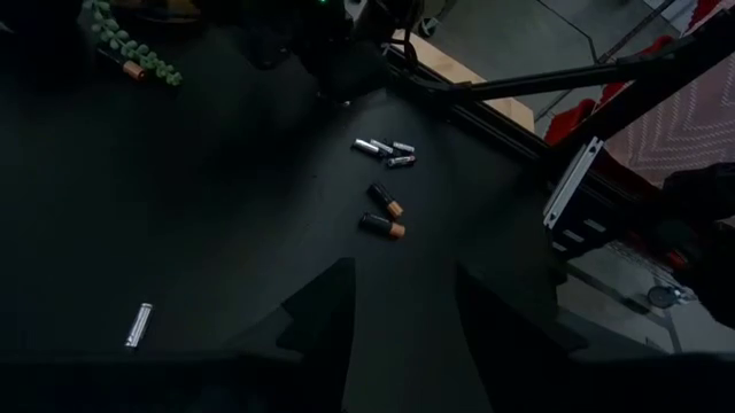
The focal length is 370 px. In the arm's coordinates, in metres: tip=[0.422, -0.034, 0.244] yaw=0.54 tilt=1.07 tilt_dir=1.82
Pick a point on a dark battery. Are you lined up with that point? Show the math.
Dark battery: pixel (373, 223)
Spot straight below the gripper: (238, 405)
Error right in the picture ≈ 0.102 m
Error up in the picture ≈ 0.185 m
Picture right, in the arm's axes = (cos(yaw), sin(yaw)) = (cos(0.54), sin(0.54)) = (0.858, 0.514)
Picture up, in the arm's axes = (-sin(yaw), cos(yaw)) = (-0.514, 0.858)
Move = error right · picture right + error up · picture up = 0.102 · (0.858, 0.514) + 0.185 · (-0.514, 0.858) = (-0.008, 0.211) m
Target = tip + move = (0.422, -0.034) + (-0.008, 0.211) = (0.414, 0.177) m
Distance to move = √((-0.008)² + 0.211²) = 0.211 m
Lined up (within 0.02 m)? 0.211 ≥ 0.02, so no
